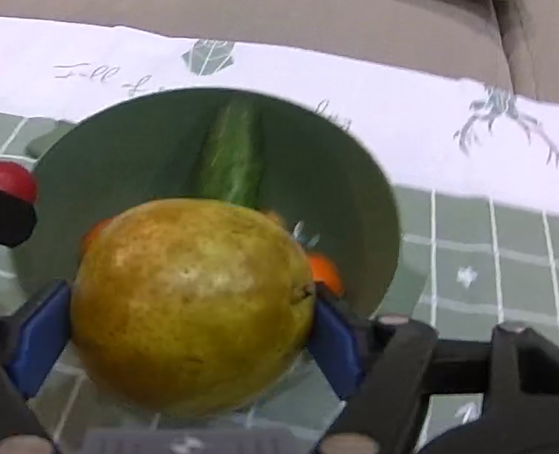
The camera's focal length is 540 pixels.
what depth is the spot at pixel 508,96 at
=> 50.2 centimeters
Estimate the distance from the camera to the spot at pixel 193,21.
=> 54.4 centimeters
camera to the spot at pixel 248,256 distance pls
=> 11.7 centimeters
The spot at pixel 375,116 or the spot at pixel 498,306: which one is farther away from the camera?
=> The spot at pixel 375,116
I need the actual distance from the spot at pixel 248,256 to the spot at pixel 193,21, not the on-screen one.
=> 48.7 centimeters
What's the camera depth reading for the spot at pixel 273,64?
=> 49.7 centimeters
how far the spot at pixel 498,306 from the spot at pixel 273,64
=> 29.5 centimeters
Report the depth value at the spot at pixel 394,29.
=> 55.9 centimeters
